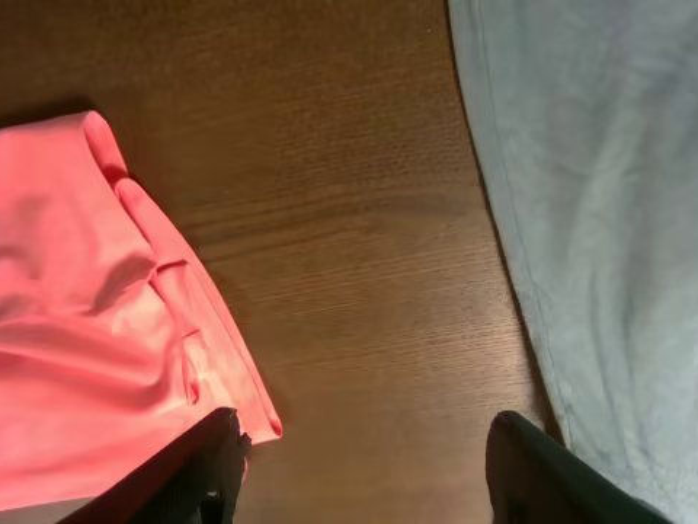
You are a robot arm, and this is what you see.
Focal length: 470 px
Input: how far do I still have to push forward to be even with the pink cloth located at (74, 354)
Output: 12.6 cm.
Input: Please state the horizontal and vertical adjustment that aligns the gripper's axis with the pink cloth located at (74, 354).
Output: 14.9 cm left, 7.2 cm down.
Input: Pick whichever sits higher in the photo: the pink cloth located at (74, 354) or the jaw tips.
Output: The pink cloth located at (74, 354).
